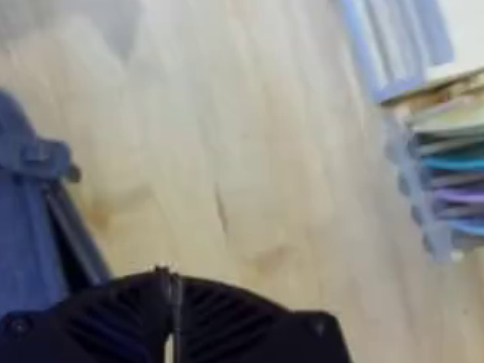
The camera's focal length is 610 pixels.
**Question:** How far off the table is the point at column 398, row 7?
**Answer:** Approx. 2.6 cm

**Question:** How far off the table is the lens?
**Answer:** Approx. 35.2 cm

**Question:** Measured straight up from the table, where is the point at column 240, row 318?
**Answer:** Approx. 23.3 cm

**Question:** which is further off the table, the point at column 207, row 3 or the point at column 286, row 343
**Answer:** The point at column 286, row 343

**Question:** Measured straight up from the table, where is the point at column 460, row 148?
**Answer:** Approx. 5.4 cm

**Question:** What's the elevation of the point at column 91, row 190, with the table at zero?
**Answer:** Approx. 0.0 cm

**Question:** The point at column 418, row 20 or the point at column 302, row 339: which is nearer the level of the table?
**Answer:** The point at column 418, row 20

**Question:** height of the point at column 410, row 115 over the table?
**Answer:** Approx. 1.7 cm

